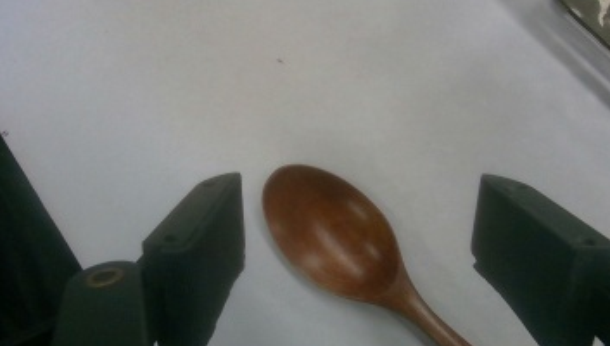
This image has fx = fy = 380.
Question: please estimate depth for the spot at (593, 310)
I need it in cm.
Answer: I'd say 6.4 centimetres.

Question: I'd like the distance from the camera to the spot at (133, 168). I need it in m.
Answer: 0.180 metres from the camera.

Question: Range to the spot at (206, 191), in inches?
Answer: Somewhere near 3.5 inches.

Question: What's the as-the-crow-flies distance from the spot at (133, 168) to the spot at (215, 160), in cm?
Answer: 3.8 centimetres or so.

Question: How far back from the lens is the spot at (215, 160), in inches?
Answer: That's 7.0 inches.

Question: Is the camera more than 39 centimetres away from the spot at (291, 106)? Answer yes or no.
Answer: no

